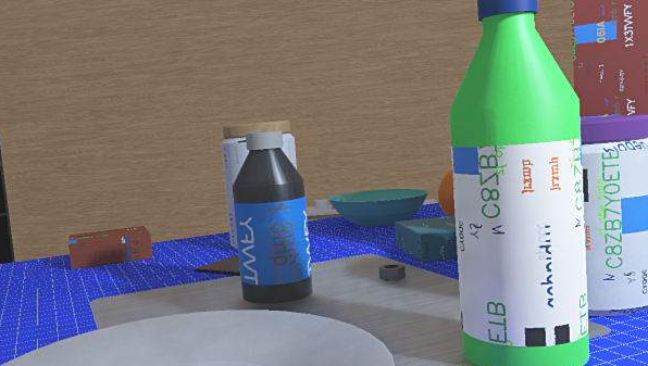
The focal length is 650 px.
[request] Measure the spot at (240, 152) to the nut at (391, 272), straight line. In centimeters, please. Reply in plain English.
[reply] Around 24 cm.
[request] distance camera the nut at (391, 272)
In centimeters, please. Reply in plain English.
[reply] Roughly 55 cm from the viewpoint.
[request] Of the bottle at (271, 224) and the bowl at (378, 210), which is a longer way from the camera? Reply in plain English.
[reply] The bowl.
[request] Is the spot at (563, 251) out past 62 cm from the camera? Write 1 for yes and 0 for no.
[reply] 0
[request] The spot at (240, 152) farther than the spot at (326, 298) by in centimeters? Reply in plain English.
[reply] It's 20 cm deeper.
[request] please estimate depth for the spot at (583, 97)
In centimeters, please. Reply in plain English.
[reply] It's about 49 cm away.
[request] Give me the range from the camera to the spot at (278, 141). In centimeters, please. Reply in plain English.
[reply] 51 cm or so.
